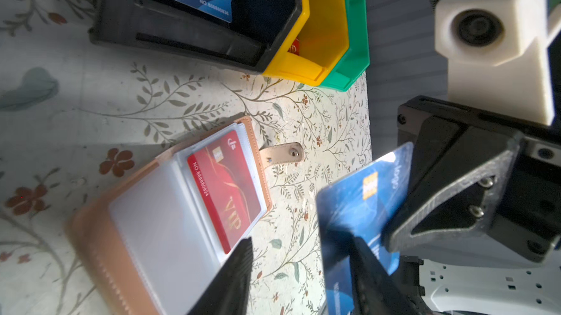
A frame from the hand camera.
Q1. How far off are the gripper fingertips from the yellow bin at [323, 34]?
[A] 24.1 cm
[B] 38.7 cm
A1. [A]

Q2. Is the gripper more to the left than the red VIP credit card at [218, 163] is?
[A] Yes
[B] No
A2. [B]

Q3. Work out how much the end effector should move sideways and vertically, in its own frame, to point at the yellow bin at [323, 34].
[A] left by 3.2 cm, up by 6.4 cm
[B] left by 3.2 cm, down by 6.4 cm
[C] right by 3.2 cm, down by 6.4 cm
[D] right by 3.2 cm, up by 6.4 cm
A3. [D]

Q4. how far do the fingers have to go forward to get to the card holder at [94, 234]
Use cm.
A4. 1.7 cm.

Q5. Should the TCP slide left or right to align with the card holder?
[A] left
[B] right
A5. [A]

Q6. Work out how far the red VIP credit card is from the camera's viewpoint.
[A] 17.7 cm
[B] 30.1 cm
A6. [A]

